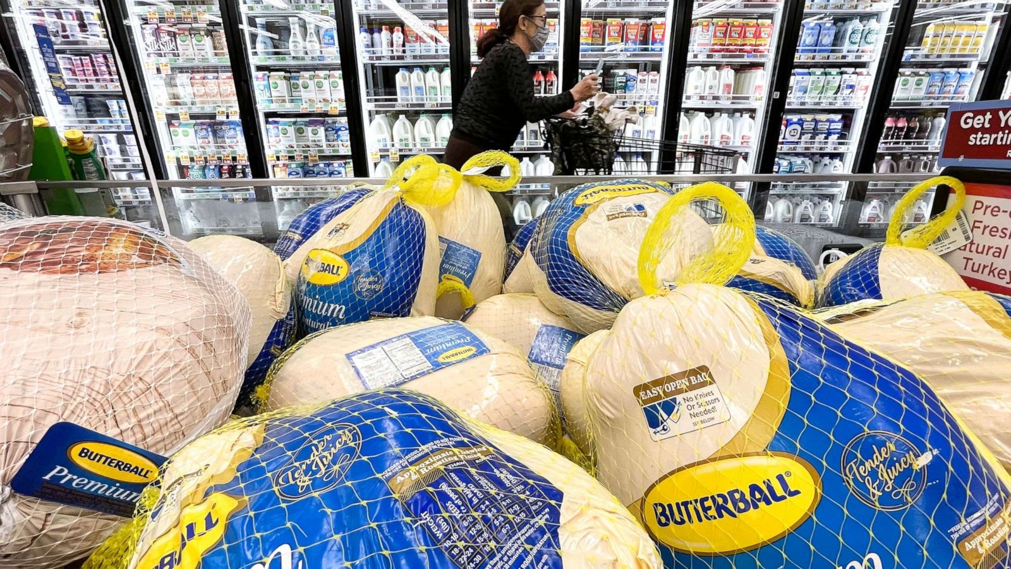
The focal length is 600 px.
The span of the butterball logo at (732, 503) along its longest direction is 144 millimetres.
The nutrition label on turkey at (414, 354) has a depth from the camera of 669 millimetres.
